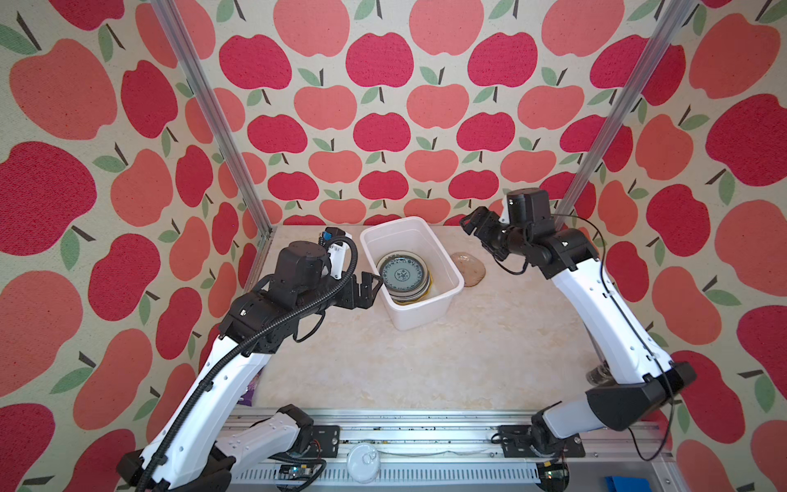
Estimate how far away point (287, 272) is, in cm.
43.5
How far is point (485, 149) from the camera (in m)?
1.02
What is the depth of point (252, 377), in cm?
41.7
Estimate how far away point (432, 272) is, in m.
1.06
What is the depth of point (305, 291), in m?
0.48
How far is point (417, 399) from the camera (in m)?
0.82
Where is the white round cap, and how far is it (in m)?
(363, 458), 0.682 m
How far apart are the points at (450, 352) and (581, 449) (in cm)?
38.4
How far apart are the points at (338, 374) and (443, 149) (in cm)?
79.1
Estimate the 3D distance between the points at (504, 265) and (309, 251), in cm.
86.4
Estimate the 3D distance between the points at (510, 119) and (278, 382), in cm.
105.4
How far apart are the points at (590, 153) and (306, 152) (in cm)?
94.9
